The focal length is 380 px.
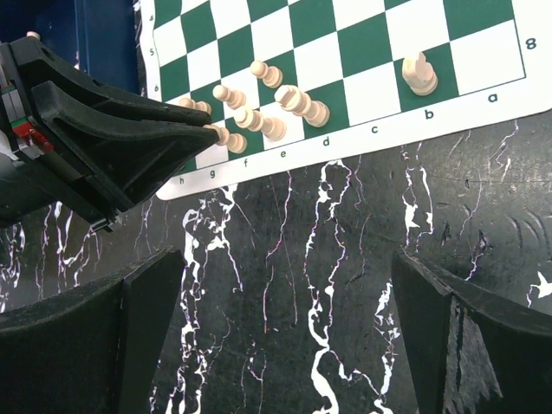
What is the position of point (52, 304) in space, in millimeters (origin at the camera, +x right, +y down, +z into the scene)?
(-52, 23, 91)

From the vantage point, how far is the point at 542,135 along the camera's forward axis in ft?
0.664

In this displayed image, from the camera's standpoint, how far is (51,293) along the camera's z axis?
18.41 inches

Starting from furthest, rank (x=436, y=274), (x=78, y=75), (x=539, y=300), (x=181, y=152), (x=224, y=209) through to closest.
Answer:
1. (x=224, y=209)
2. (x=181, y=152)
3. (x=78, y=75)
4. (x=539, y=300)
5. (x=436, y=274)

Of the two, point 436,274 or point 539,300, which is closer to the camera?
point 436,274

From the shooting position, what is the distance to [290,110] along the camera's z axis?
9.59 inches

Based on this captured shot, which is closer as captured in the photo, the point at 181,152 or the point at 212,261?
the point at 181,152

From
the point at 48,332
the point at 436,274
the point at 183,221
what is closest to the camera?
the point at 48,332

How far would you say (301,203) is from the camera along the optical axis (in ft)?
0.938

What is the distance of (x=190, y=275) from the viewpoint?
0.346m

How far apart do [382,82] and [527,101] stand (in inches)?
3.54

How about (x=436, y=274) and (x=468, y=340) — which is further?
(x=436, y=274)

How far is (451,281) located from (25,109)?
194mm

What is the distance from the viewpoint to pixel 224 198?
327mm

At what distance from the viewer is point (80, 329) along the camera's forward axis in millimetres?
85

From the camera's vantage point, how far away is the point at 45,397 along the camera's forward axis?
74mm

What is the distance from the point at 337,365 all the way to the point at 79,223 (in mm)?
333

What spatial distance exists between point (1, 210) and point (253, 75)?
0.652 feet

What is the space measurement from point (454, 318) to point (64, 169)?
0.204 metres

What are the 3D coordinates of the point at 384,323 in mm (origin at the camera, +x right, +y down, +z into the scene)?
(74, 79, 248)

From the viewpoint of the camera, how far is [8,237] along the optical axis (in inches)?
20.80

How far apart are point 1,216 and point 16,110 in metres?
0.072

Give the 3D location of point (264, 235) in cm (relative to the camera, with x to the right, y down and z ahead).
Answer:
(-0.8, 2.3, 30.3)
